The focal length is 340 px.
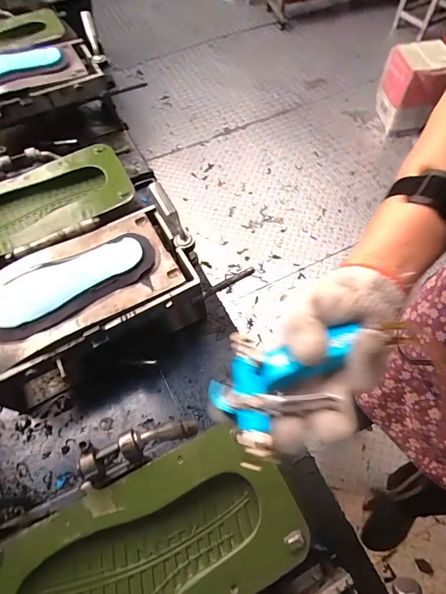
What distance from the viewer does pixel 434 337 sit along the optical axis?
48.3 cm

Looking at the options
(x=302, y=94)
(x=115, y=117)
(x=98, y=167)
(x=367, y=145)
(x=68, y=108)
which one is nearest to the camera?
(x=98, y=167)

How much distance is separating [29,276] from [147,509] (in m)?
0.386

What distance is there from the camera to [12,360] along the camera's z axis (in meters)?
0.494

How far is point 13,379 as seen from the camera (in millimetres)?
492

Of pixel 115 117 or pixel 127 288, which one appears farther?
pixel 115 117

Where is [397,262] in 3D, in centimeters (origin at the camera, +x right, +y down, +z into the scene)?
(15.5, -3.0, 29.6)

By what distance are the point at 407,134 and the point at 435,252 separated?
219.9 centimetres

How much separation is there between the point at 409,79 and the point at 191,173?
1.290m

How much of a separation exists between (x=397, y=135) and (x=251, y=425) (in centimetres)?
238.4

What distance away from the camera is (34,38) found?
1.043 metres

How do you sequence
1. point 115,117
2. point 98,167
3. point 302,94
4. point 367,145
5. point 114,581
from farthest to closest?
point 302,94 → point 367,145 → point 115,117 → point 98,167 → point 114,581

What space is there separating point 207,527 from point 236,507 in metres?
0.041

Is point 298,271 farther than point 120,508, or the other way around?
point 298,271

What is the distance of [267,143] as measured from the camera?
217.6 centimetres

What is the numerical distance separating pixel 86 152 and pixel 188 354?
461mm

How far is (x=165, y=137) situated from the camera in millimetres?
2303

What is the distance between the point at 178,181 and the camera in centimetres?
201.6

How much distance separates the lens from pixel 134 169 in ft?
3.100

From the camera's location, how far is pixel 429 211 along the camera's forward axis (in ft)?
0.977

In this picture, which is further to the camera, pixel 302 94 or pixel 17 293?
pixel 302 94

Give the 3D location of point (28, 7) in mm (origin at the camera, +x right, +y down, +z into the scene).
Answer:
(-735, -1098, 1337)

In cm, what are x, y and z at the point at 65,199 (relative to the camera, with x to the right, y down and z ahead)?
(-31.8, -19.7, 69.8)
